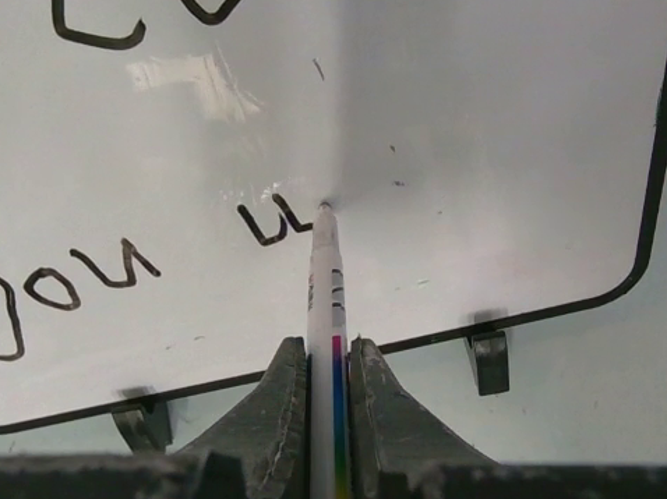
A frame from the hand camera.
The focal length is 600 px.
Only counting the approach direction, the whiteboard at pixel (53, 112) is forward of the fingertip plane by 63 millimeters.
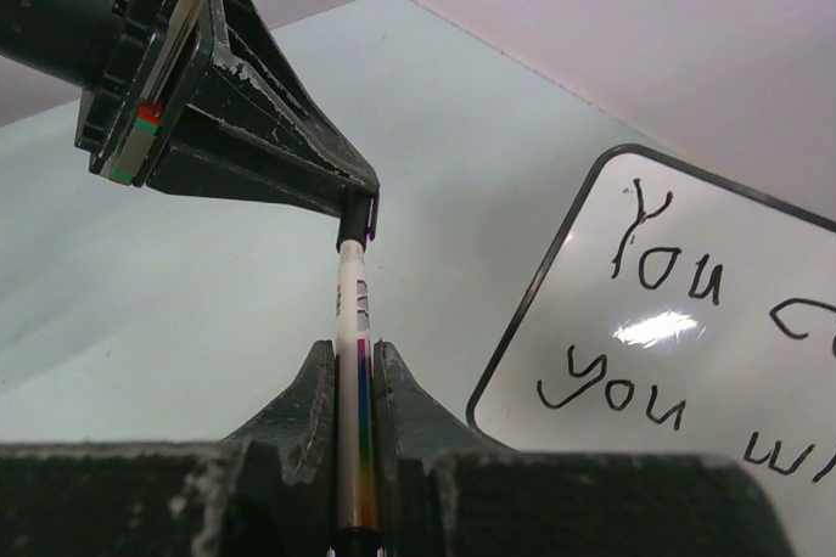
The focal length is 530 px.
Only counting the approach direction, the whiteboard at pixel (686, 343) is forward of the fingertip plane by 92 millimeters.
